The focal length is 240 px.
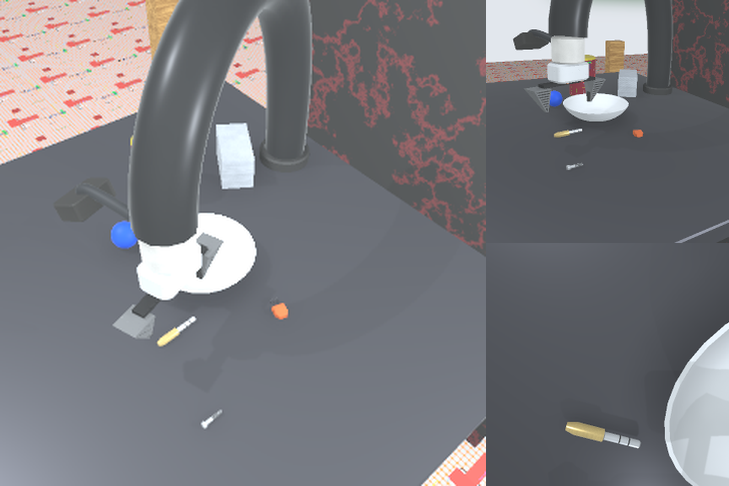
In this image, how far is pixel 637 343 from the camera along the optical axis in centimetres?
16.0

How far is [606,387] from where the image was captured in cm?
17.3

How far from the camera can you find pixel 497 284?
15.0cm

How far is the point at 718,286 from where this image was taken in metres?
0.147

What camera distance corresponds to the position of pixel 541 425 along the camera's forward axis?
0.186 m

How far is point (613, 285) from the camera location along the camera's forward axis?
149 millimetres

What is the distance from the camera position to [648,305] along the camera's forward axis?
0.499 ft
